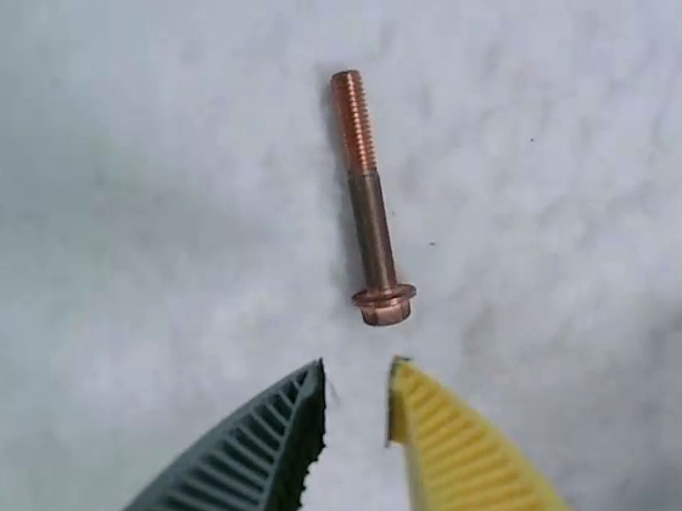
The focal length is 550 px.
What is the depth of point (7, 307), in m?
0.176
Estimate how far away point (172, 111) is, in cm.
16.3
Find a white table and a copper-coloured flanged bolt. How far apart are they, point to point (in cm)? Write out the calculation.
White table: at (607, 183), depth ≈ 17.2 cm
Copper-coloured flanged bolt: at (374, 196), depth ≈ 16.3 cm
Difference in the image plane ≈ 7.3 cm
Depth difference = 17.2 − 16.3 = 0.9 cm
Straight-line distance = √(difference in the image plane² + depth difference²) = √(7.3² + 0.9²) = 7.4 cm
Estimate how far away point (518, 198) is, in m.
0.173
